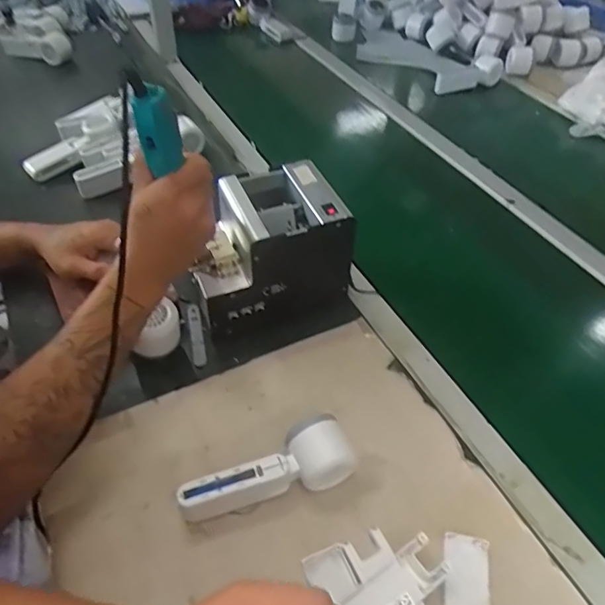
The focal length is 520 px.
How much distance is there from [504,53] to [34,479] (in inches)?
49.61

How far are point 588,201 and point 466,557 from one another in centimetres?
85.7

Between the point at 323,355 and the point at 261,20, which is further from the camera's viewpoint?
the point at 261,20

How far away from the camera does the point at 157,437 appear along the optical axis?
54.7cm

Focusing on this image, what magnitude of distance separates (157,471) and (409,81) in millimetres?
1309

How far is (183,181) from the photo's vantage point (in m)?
0.496

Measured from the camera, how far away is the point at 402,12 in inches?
53.81

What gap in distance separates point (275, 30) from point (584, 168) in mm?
794

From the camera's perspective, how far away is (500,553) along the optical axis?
0.471 meters

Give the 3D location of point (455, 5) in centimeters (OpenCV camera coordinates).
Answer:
(37.4, -72.7, 127.3)

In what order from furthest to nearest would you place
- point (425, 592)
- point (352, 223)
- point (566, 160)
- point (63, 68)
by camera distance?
point (63, 68) > point (566, 160) > point (352, 223) > point (425, 592)

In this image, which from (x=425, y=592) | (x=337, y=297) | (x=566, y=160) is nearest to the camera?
(x=425, y=592)

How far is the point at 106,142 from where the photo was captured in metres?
0.845

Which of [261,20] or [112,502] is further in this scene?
[261,20]

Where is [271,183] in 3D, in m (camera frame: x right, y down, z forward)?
(-0.039, -0.148, 0.648)

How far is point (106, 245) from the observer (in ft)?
2.008

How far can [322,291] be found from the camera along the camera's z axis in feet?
2.115

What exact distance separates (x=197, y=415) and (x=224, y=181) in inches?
10.49

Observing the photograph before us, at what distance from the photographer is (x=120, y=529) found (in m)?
0.482

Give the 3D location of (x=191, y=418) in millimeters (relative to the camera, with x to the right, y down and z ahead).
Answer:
(-120, 125, 564)

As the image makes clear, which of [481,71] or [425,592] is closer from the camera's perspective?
[425,592]

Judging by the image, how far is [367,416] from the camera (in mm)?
571

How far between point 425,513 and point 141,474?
281 millimetres
